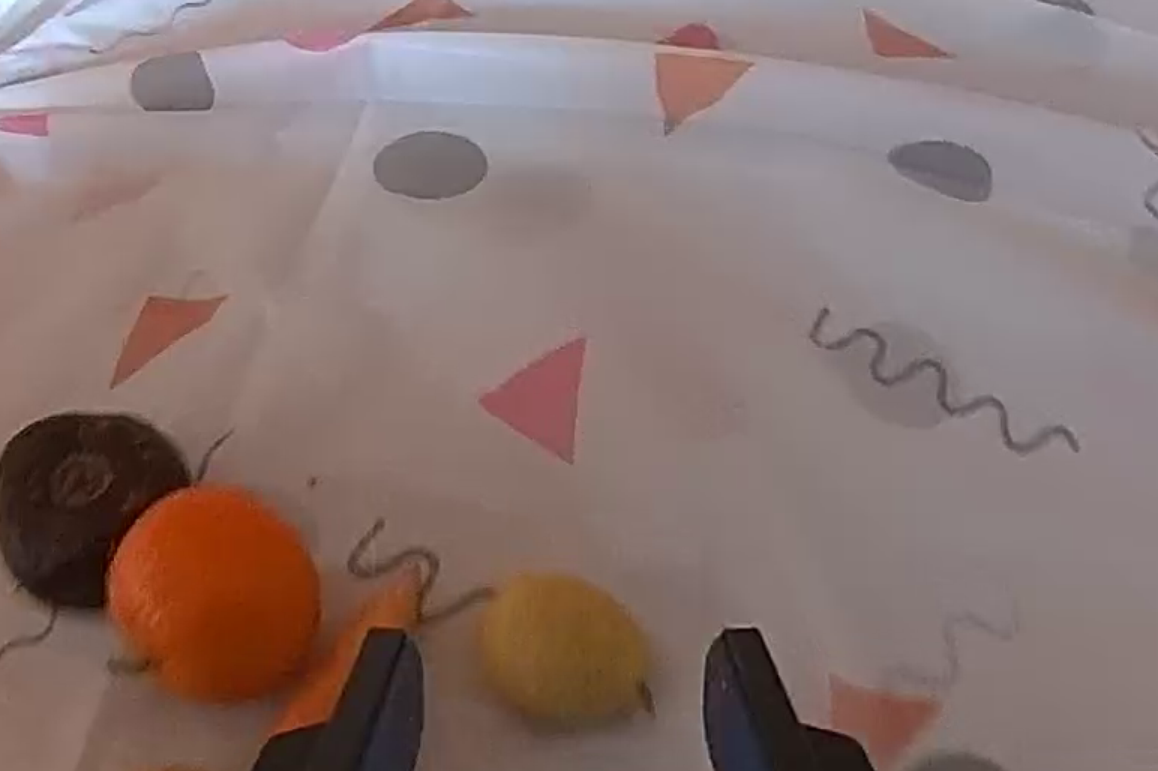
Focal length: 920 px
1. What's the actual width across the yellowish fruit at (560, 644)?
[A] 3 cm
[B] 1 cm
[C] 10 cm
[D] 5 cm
A
